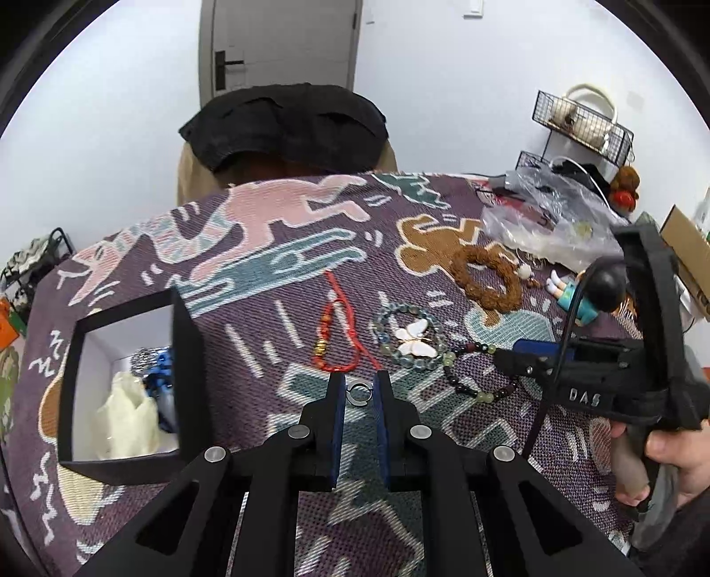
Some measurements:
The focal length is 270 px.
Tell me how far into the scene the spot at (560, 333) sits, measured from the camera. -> That's 24.2 centimetres.
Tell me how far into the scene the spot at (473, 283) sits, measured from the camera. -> That's 25.8 centimetres.
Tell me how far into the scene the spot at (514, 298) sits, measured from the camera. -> That's 24.9 centimetres.
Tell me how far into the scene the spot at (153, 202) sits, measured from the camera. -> That's 115.9 centimetres.
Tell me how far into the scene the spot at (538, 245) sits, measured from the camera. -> That's 27.7 centimetres.
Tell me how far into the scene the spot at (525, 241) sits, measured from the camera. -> That's 28.9 centimetres.
